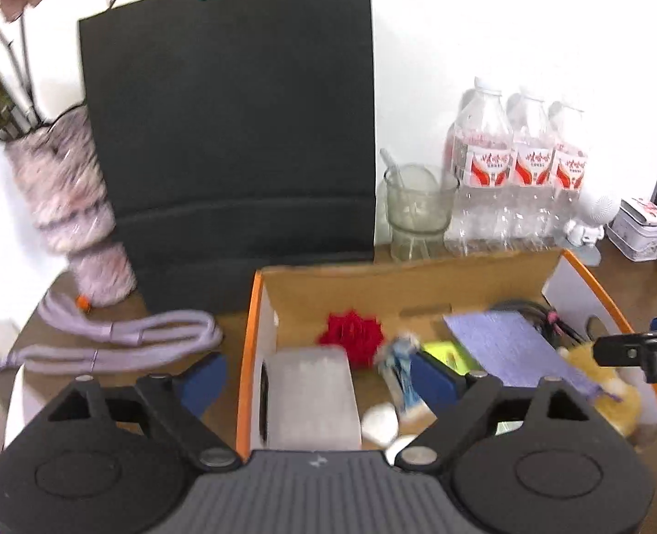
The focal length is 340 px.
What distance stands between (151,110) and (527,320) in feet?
1.31

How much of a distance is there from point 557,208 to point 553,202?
1.9cm

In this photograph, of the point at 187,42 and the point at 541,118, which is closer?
the point at 187,42

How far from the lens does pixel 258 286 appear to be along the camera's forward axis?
28.2 centimetres

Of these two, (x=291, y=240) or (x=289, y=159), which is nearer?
(x=289, y=159)

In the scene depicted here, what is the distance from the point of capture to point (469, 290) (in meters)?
0.33

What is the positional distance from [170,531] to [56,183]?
352 mm

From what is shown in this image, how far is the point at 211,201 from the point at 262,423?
0.614 feet

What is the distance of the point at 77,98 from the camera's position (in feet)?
0.96

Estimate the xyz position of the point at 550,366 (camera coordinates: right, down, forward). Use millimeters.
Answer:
(185, 82, 233)

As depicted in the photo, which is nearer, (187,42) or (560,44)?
(187,42)

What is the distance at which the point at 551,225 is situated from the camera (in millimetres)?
404

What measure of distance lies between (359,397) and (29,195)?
387mm

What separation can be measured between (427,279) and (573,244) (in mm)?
277

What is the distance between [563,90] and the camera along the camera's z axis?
30.9cm

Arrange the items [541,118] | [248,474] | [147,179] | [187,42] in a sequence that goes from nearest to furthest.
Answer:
[248,474] → [187,42] → [147,179] → [541,118]

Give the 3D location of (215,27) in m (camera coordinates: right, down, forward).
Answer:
(-0.084, -0.180, 0.202)

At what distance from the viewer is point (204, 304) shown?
0.34m

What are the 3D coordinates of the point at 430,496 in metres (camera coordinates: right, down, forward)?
(0.018, 0.039, 0.047)

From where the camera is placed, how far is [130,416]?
78 millimetres

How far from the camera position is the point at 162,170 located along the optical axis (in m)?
0.26

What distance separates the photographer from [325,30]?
0.20m

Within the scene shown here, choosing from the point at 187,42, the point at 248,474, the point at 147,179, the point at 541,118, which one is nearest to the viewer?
the point at 248,474
